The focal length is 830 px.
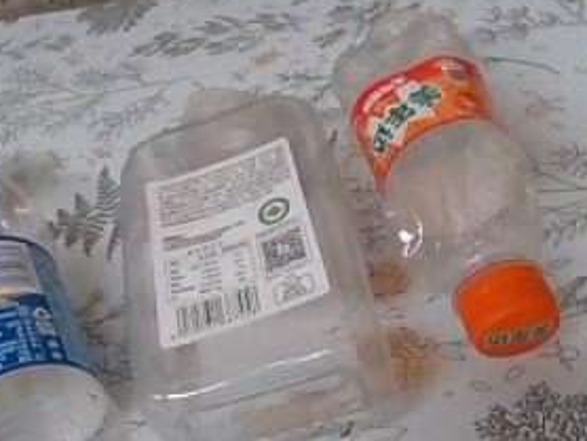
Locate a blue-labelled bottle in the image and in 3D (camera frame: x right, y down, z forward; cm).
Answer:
(9, 342), at (-10.1, 4.3, 28.4)

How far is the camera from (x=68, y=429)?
256 millimetres

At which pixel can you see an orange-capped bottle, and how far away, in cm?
(440, 161), 28.9 cm

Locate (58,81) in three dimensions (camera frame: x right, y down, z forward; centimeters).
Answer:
(-14.4, -8.4, 50.0)

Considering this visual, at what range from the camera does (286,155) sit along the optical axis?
317mm

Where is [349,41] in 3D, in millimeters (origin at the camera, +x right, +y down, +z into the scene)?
(29, -94, 444)

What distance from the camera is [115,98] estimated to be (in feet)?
1.545

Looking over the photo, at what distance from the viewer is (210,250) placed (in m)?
0.299

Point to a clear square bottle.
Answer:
[250, 288]

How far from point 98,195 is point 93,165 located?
0.081 ft

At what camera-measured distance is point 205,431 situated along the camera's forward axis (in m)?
0.266

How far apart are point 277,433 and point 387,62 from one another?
0.498ft

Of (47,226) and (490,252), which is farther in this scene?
(47,226)

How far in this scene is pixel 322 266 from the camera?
0.273m

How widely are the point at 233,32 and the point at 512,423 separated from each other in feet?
0.947

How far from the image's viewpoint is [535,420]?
0.276 meters

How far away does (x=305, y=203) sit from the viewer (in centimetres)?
29.7

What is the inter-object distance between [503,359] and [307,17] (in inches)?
9.72
